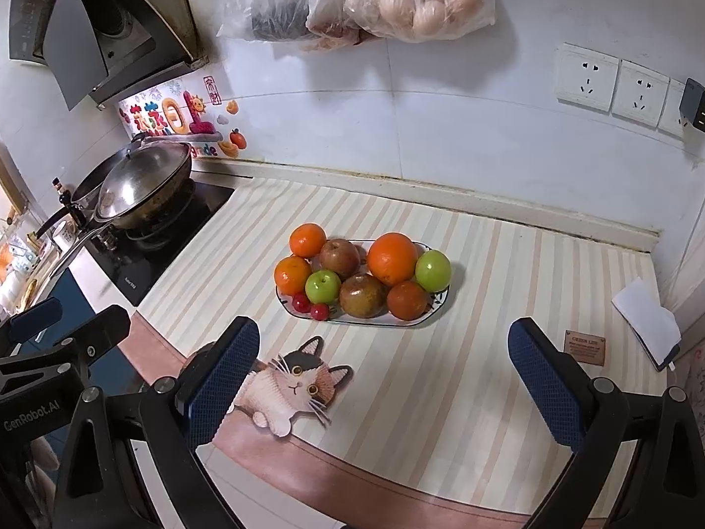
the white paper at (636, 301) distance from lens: 36.7 centimetres
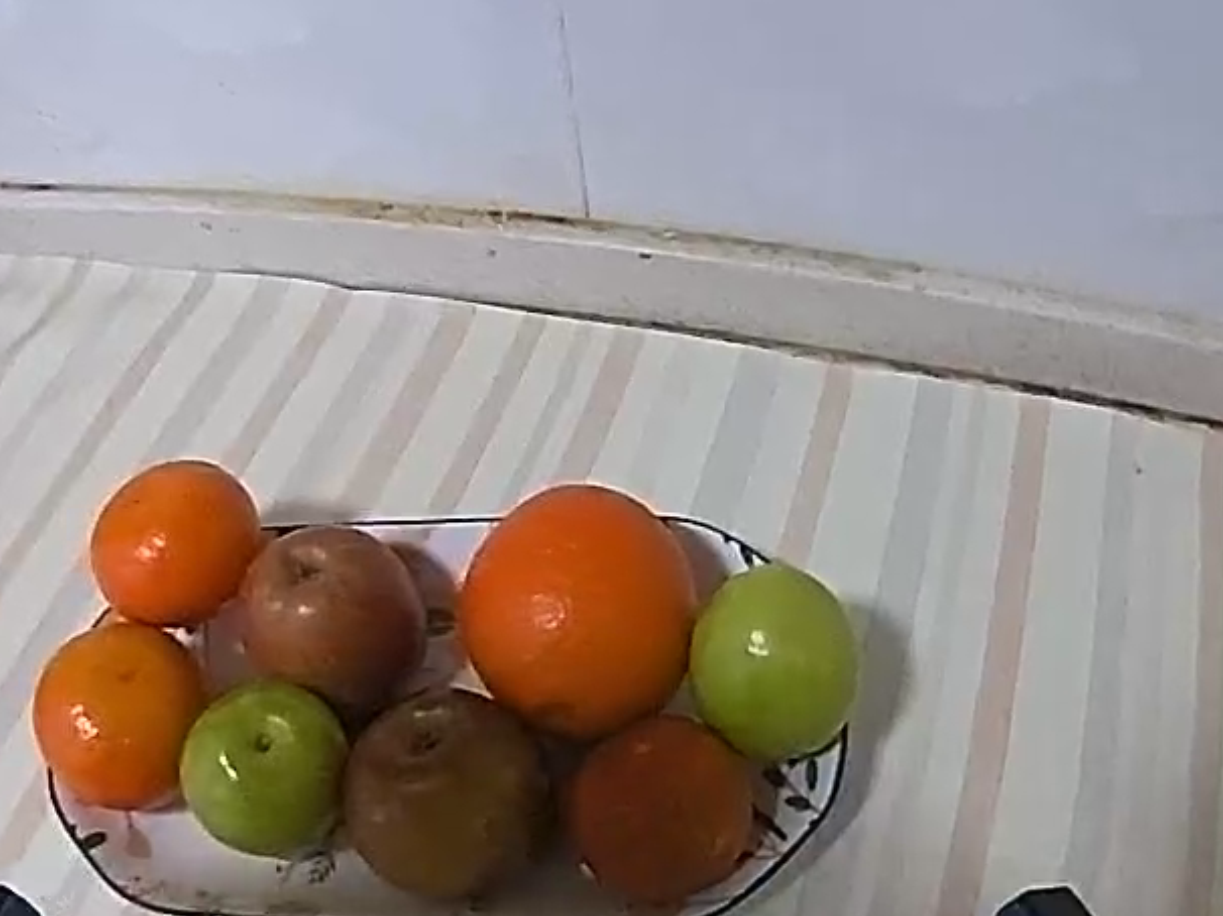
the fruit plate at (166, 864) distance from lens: 40.2 centimetres
